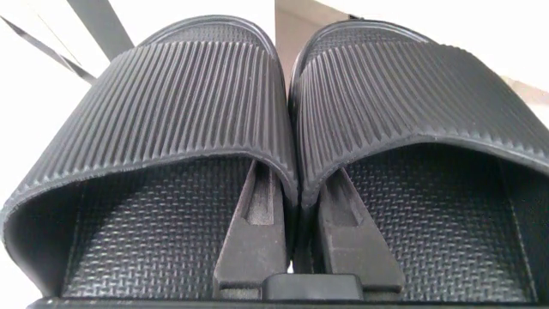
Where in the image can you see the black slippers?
(206, 102)

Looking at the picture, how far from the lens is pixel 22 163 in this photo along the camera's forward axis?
102.7 cm
